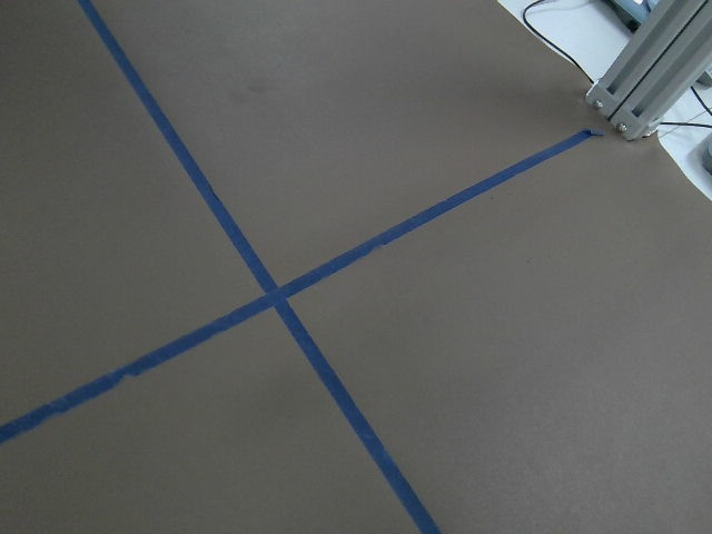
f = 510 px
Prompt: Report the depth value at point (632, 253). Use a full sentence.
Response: The depth at point (632, 253) is 42.7 centimetres.

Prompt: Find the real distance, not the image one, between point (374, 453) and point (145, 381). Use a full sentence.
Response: Taking depth into account, point (374, 453) and point (145, 381) are 14.3 centimetres apart.

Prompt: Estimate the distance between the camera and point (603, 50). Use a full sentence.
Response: Seen from the camera, point (603, 50) lies at a depth of 75.0 centimetres.

